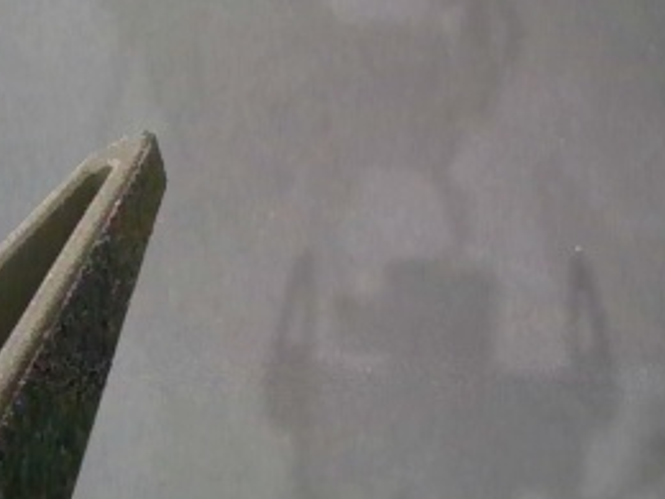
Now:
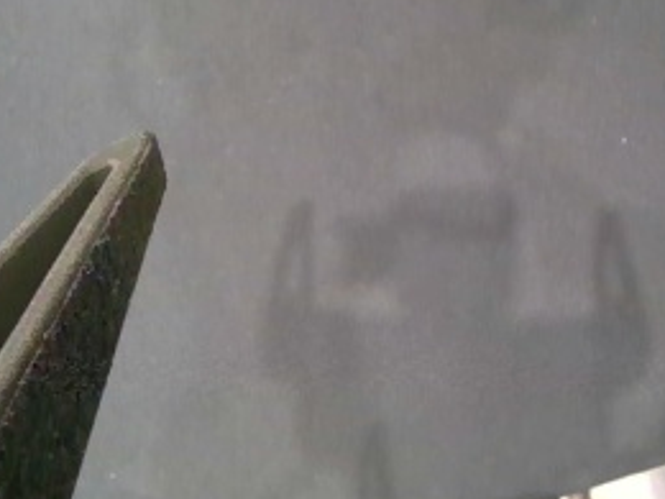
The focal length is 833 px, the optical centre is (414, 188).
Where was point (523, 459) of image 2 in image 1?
out of view
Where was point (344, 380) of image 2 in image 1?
[345, 467]
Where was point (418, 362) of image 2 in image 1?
[411, 447]
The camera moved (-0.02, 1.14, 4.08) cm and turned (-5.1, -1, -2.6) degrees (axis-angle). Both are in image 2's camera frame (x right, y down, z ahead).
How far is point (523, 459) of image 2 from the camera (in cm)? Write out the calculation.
In image 1: out of view, so can't triangulate
Depth ≈ 29.5 cm
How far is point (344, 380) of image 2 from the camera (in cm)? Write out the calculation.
In image 1: (345, 467)
Lens distortion: small
Without the rotation = (345, 467) rotated by (5.1, 1, 2.6) degrees = (351, 383)
Shift in x = 351 - 344 = 7 px, too small to triangulate
Depth ≈ 29.4 cm
